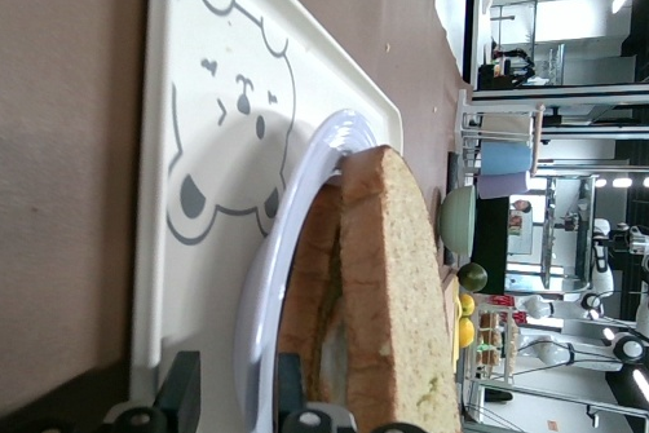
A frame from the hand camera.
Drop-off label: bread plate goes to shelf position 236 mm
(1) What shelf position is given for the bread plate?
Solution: The shelf position given for the bread plate is 236 mm.
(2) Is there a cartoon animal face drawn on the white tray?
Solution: Yes, the white tray has a cartoon animal face drawn on it.
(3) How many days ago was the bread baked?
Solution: I can't tell from the photo when the bread was baked.
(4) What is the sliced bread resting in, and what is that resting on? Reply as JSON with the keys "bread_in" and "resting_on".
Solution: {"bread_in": "pale lavender dish", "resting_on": "white tray"}
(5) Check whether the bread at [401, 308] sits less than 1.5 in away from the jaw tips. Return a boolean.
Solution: false
